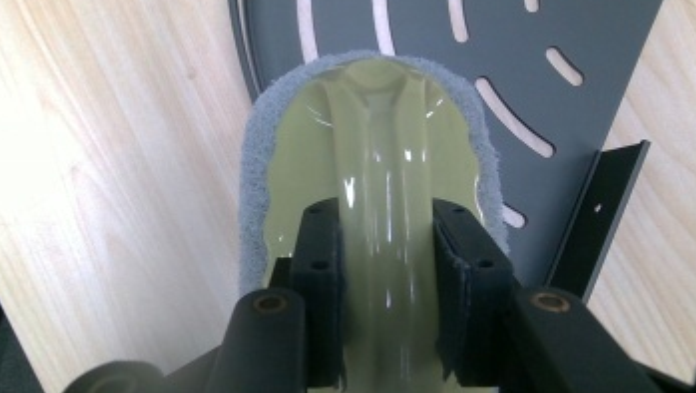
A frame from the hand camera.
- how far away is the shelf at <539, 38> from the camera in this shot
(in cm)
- Roughly 23.1 centimeters.
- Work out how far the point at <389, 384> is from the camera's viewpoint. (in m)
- Somewhere near 0.086 meters.
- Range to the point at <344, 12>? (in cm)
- About 23.2 centimeters.
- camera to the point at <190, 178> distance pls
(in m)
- The point at <190, 178> sits about 0.234 meters away.
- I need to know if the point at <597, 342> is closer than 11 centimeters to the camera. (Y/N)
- Y.
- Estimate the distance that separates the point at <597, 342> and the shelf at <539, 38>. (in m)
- approx 0.210 meters
